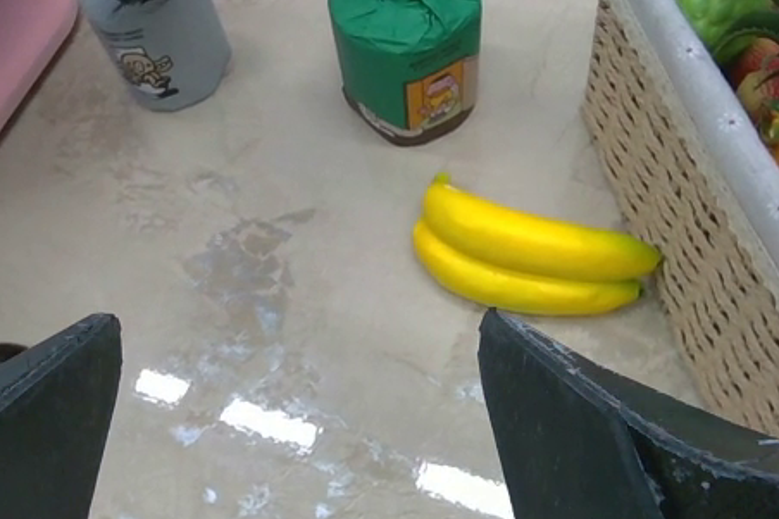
Check the distance from my fingertips to the tan wicker basket seen at (755, 316). Report lengths in meters.
=> 0.281 m
